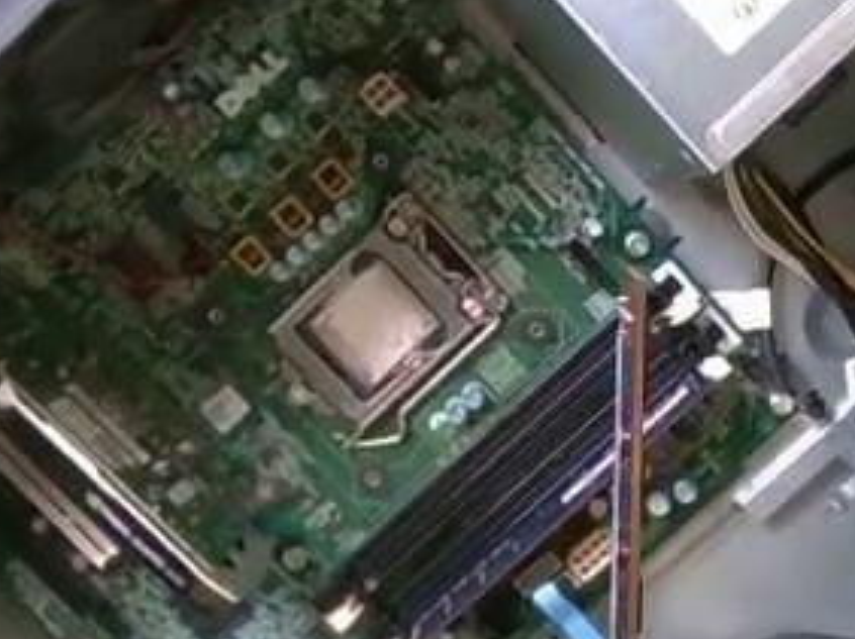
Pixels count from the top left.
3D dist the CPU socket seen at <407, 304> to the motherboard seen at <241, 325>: 6 centimetres
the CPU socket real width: 7 centimetres
